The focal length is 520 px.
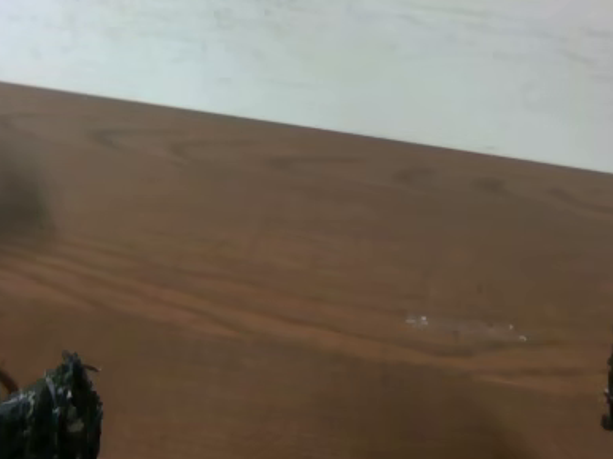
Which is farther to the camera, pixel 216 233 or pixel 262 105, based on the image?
pixel 262 105

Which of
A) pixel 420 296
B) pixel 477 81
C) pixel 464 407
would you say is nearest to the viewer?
pixel 464 407

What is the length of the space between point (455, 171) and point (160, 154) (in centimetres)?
31.3

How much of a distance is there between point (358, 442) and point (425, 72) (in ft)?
1.374

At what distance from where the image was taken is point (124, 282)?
37.1 cm

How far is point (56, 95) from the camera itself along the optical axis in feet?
2.113

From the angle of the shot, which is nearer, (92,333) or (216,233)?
(92,333)

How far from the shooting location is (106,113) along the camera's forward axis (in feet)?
2.002

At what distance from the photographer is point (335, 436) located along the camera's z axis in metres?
0.279

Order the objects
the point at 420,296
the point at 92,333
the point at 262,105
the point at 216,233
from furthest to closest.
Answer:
the point at 262,105
the point at 216,233
the point at 420,296
the point at 92,333

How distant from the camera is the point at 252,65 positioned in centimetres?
59.4

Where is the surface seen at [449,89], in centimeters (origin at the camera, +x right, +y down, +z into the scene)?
(16.1, -15.8, 56.4)

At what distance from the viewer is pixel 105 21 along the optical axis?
601 millimetres

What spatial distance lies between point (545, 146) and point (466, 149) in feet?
0.295

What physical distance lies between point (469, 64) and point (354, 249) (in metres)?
0.272

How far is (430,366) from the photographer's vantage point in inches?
12.69

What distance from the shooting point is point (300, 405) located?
0.293 metres

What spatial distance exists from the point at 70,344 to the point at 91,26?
1.428ft

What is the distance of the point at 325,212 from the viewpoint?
1.527ft

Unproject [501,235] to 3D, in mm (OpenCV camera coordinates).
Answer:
(176, 5, 454)

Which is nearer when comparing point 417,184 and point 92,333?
point 92,333

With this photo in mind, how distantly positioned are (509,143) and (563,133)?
6.0 centimetres

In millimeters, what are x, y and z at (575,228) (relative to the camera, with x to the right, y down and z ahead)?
(255, -1, 471)
